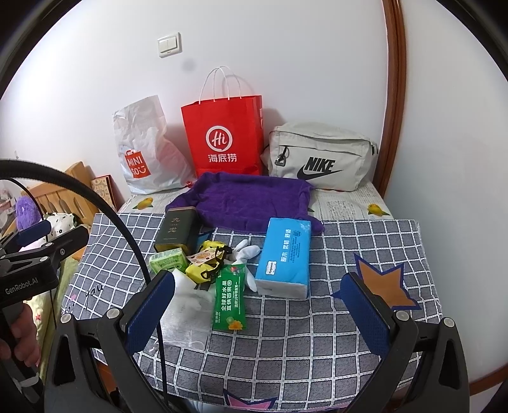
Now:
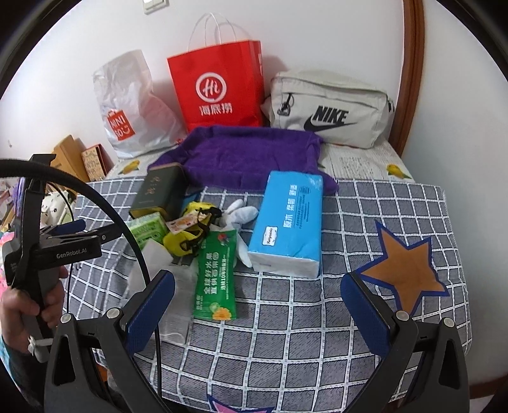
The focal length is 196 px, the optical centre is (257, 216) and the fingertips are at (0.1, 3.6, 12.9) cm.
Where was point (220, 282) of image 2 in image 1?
[234, 301]
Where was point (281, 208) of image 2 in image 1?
[279, 247]
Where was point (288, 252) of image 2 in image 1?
[284, 279]
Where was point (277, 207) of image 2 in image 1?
[276, 246]
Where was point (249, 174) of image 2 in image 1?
[253, 219]
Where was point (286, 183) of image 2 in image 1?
[282, 228]
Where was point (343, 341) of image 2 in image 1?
[328, 344]
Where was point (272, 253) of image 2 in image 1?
[273, 279]
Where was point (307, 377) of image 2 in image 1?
[301, 371]
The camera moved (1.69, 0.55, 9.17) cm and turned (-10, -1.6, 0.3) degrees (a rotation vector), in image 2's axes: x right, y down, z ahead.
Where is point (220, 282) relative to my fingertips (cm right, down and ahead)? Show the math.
In image 1: (234, 301)
Lens distortion: small
Without the rotation = (234, 301) rotated by (10, 1.6, -0.3) degrees = (241, 263)
Parallax in x = 241 - 220 = 21 px
Pixels from centre = 241 - 257 = -16 px
Depth = (focal length * move right - pixels from centre * move ahead) / parallax = (196 * 1.69 - (-16) * 9.17) / 21 = (331.24 - (-146.72)) / 21 = 477.96 / 21 = 22.8 cm
Right of the camera: about -4.5 cm
Down from the camera: about 8.1 cm
Offset = (right, down, depth) - fingertips = (-4.5, 8.1, 22.8) - (0.1, 3.6, 12.9) = (-4.6, 4.5, 9.9) cm
Is that point where the fingertips would close? no
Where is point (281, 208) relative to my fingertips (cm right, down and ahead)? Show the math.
In image 1: (279, 247)
Lens distortion: small
Without the rotation = (279, 247) rotated by (10, 1.6, -0.3) degrees = (284, 212)
Parallax in y = 212 - 208 = 4 px, too small to triangulate
Estimated depth: about 26.2 cm
Right of the camera = (x - centre x) * depth / focal length = (281 - 257) * 26.2 / 196 = 3.2 cm
Down from the camera = (y - centre y) * depth / focal length = (208 - 216) * 26.2 / 196 = -1.1 cm
Offset = (right, down, depth) - fingertips = (3.2, -1.1, 26.2) - (0.1, 3.6, 12.9) = (3.1, -4.7, 13.3) cm
Is that point where the fingertips would close? no
